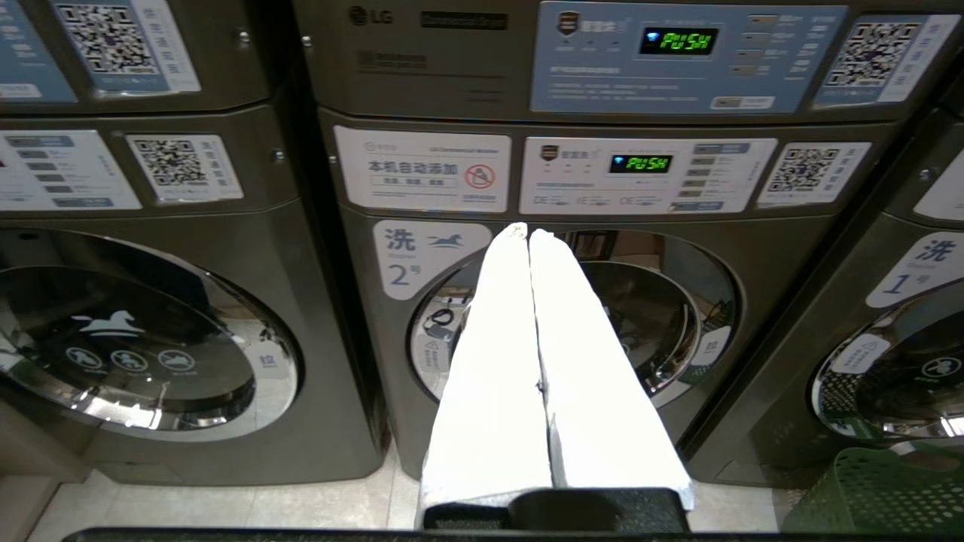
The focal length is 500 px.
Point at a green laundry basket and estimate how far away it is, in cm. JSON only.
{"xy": [880, 488], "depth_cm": 104.2}
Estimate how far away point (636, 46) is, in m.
0.458
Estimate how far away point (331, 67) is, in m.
0.482
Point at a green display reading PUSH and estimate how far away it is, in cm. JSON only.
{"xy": [639, 162], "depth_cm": 55.3}
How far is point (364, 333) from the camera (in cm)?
92.3
